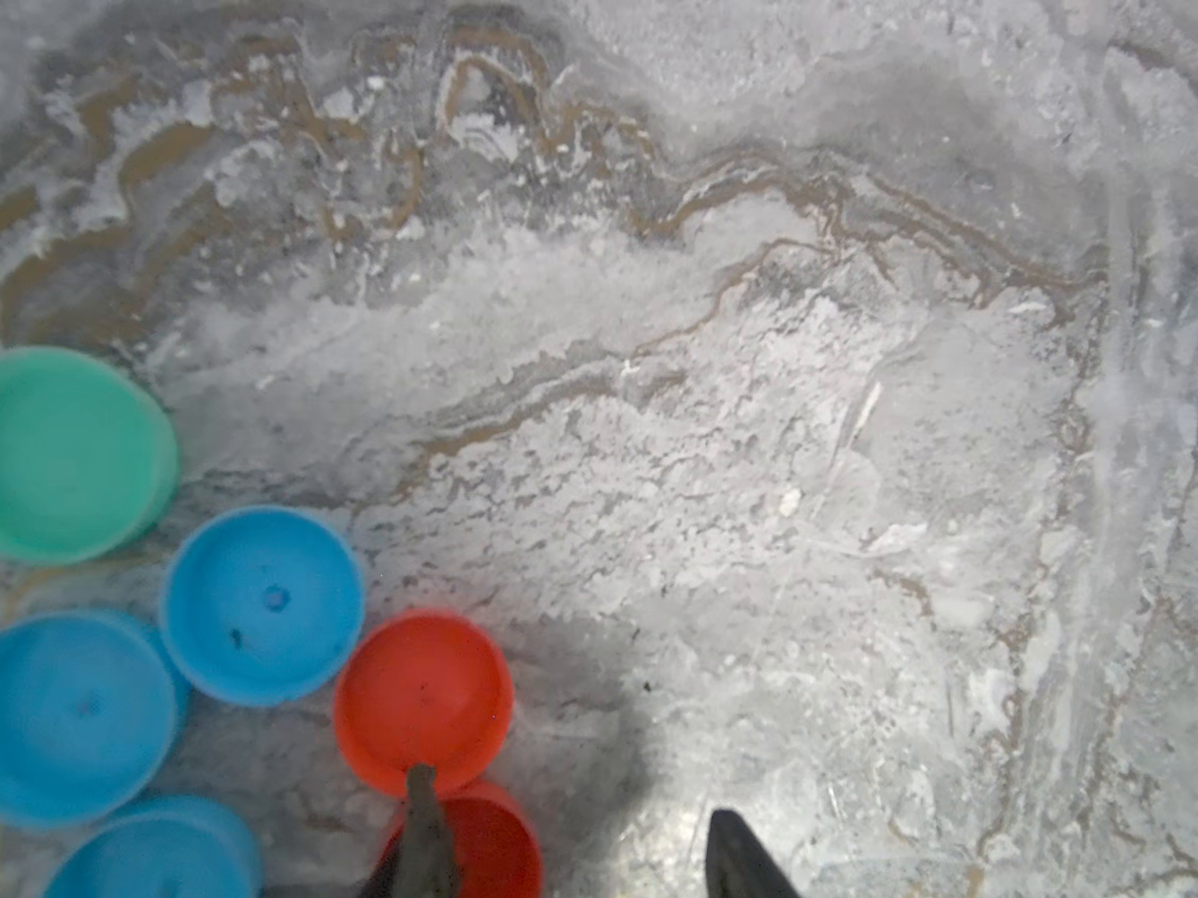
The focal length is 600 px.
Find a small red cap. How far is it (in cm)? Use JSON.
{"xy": [422, 706], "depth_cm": 9.4}
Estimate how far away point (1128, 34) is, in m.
0.139
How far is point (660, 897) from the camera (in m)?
0.109
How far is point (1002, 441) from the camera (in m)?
0.129
